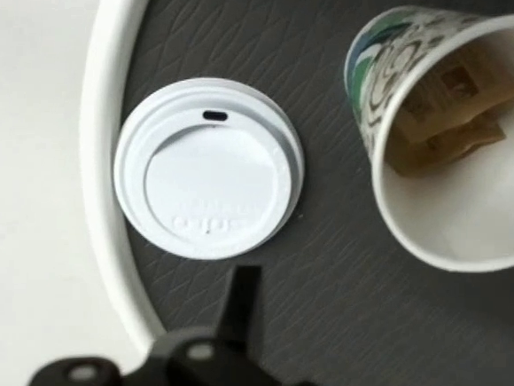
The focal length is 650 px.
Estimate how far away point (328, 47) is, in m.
0.307
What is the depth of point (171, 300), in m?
0.352
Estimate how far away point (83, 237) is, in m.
0.348
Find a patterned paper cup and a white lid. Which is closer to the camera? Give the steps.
Patterned paper cup: pixel (481, 216), depth ≈ 25.3 cm
White lid: pixel (209, 151), depth ≈ 30.2 cm
Depths: 25.3 < 30.2
Answer: patterned paper cup
